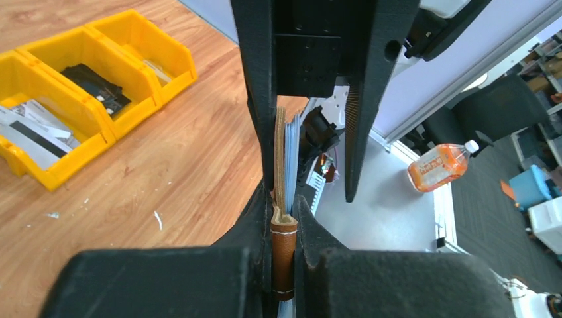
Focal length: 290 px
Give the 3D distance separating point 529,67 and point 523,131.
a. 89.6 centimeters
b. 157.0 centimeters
b
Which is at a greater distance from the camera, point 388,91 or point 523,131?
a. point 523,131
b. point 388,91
a
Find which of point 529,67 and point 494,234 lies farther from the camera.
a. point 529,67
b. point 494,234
a
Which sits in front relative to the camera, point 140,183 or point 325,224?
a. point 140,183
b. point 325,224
a
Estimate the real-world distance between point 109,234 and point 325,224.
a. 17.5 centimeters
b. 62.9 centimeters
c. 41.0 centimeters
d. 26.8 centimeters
c
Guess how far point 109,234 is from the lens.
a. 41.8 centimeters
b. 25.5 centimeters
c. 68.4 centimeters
a
